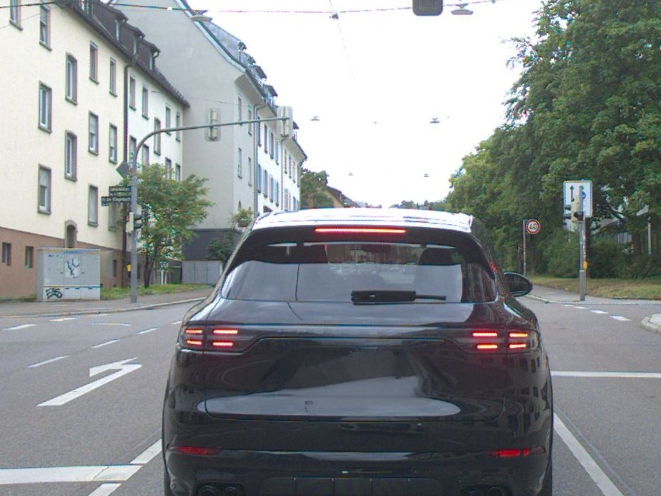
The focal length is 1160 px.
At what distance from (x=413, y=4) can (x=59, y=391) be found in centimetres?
937

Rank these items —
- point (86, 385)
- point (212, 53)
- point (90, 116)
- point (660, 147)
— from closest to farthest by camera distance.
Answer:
point (86, 385)
point (660, 147)
point (90, 116)
point (212, 53)

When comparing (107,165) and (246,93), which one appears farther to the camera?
(246,93)

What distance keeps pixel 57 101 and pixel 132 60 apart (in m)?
11.0

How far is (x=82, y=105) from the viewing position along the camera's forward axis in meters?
48.4

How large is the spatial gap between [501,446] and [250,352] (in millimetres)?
1230

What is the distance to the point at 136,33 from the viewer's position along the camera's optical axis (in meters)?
60.7

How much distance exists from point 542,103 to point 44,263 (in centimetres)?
2290

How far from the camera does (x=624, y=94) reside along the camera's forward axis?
4127cm

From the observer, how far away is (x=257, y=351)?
5402 mm

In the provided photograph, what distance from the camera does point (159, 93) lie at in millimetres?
62736

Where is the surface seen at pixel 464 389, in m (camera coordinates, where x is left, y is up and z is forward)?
(-0.61, -0.61, 5.24)

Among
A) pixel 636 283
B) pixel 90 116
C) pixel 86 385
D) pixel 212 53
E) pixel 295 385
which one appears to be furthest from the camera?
pixel 212 53

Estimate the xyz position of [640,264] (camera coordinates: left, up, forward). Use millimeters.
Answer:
(-13790, -726, 50648)

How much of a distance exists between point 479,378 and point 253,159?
7247cm

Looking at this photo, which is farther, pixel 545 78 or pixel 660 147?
pixel 545 78

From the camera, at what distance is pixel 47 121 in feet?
145

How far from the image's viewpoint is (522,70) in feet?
177

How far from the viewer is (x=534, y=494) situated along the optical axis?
523 centimetres

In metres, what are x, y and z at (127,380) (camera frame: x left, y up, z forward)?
(2.25, -1.41, 13.28)

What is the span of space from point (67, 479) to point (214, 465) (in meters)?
2.44

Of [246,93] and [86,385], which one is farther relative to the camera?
[246,93]

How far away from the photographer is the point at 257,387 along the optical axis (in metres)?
5.38
